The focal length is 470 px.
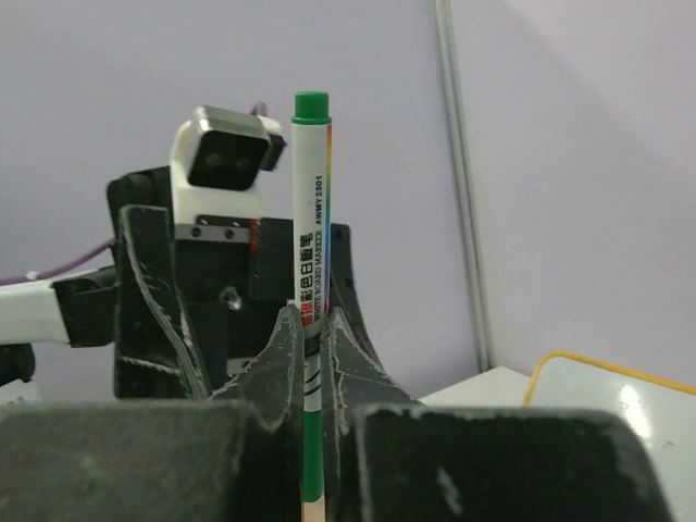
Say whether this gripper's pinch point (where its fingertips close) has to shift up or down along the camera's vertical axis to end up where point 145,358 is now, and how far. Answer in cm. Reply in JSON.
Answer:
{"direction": "down", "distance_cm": 3.1}

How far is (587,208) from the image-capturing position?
77.8 centimetres

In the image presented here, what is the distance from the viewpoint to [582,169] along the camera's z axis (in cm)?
76.9

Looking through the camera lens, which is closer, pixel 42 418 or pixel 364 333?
pixel 42 418

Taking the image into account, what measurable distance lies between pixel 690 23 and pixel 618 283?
367mm

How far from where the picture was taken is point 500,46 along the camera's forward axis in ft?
2.777

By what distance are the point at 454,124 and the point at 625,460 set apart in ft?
3.289

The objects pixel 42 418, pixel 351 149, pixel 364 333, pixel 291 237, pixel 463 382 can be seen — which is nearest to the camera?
pixel 42 418

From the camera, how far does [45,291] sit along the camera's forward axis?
366 mm

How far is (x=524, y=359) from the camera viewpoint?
991 millimetres

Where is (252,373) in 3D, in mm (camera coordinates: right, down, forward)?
(-18, 22, 90)

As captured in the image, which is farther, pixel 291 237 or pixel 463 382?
pixel 463 382

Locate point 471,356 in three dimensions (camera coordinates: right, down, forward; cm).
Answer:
(27.9, 21.6, 108.4)

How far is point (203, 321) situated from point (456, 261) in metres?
0.840

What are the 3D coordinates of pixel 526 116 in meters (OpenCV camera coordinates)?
(0.311, -0.251, 0.836)

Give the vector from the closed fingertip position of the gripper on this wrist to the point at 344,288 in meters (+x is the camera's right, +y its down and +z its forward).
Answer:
(0.008, -0.001, 0.129)

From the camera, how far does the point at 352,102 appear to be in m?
0.884

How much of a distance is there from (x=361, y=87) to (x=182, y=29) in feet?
1.085

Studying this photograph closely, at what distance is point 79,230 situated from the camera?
0.703 m

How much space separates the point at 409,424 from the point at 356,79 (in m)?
0.917

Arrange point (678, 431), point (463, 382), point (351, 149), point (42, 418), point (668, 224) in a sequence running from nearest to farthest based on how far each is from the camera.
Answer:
point (42, 418)
point (678, 431)
point (668, 224)
point (351, 149)
point (463, 382)

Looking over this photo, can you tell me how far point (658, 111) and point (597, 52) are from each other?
0.412 ft

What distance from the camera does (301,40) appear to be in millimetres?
826

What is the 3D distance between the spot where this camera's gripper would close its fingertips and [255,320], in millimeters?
144

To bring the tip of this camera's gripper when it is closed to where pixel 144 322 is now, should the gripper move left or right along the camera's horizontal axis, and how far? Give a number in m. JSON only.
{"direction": "left", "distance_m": 0.089}

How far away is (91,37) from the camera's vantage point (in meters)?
0.682

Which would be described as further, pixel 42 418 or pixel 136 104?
pixel 136 104
